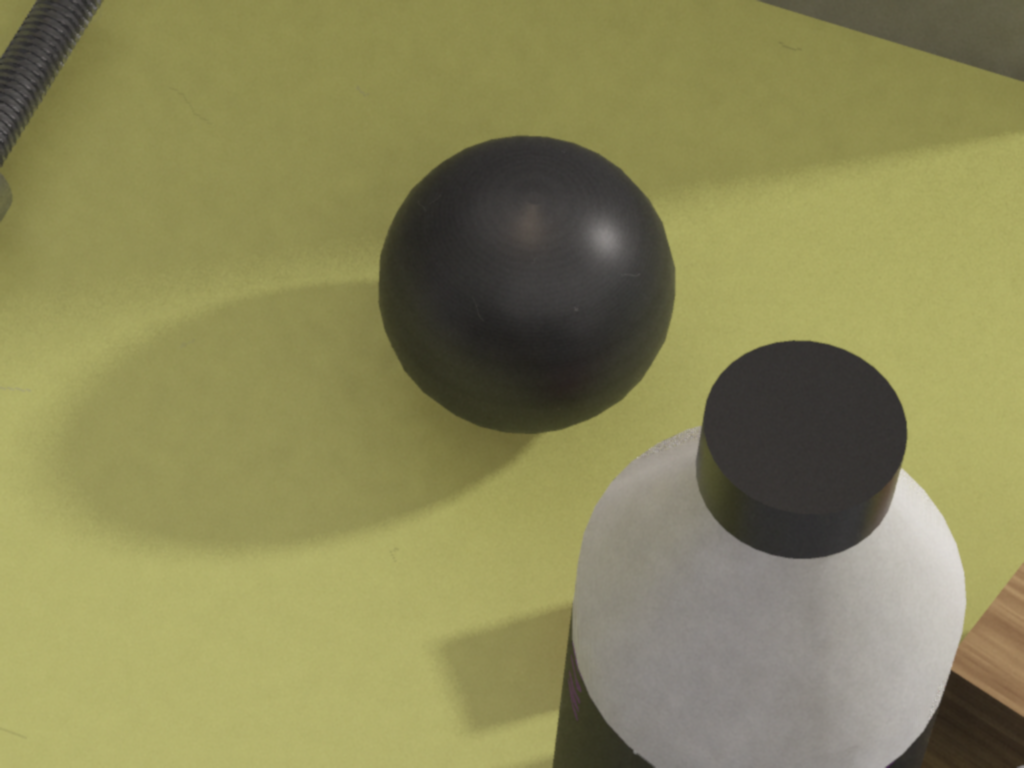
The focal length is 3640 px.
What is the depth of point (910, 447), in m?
0.712
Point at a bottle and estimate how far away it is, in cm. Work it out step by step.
Pixel: (765, 584)
Opposite edges: (580, 554), (958, 554)
Size in pixels = 958 - 580 = 378 px
Physical size ≈ 5.9 cm
Depth = focal length * physical size / size in pixels = 3640 * 5.9 / 378 = 56.8 cm
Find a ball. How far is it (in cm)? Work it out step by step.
Pixel: (526, 284)
Opposite edges: (526, 136), (526, 433)
Size in pixels = 433 - 136 = 297 px
Physical size ≈ 5.6 cm
Depth = focal length * physical size / size in pixels = 3640 * 5.6 / 297 = 68.6 cm
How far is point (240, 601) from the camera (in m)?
0.686
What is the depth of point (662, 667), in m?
0.555
